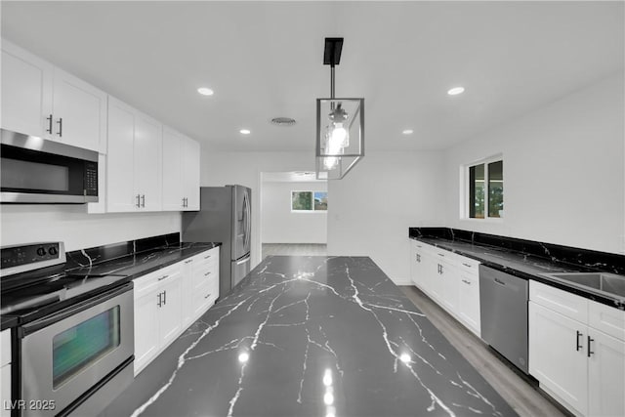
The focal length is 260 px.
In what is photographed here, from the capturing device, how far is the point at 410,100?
2.31m

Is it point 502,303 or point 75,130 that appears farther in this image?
point 502,303

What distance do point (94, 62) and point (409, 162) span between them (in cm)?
420

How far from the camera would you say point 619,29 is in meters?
1.39

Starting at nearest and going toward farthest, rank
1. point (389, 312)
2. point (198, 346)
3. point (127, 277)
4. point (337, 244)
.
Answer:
point (198, 346) < point (389, 312) < point (127, 277) < point (337, 244)

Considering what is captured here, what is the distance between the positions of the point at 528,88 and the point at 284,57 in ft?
6.44

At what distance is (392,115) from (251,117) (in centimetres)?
149

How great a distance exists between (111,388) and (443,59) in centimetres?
306

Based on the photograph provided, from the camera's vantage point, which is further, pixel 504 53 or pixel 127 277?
pixel 127 277

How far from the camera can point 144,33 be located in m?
1.42

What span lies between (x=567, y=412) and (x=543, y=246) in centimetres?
137

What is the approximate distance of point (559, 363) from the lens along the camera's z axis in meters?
1.75

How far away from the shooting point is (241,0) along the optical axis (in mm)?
1197

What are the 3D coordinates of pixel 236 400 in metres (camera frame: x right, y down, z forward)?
(-0.19, 0.49, 0.66)

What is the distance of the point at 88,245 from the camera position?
2303 mm

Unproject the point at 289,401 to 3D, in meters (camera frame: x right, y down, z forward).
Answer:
(-0.06, 0.49, 0.65)

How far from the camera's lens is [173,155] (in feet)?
10.0

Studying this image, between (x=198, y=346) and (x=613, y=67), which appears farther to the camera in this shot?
(x=613, y=67)

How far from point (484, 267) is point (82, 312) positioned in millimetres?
3157

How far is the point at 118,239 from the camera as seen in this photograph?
265cm

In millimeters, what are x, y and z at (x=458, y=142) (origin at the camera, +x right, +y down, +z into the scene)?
(2200, -1001, 3916)

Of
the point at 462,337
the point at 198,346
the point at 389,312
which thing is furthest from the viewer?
the point at 462,337

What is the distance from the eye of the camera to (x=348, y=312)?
1.25 metres
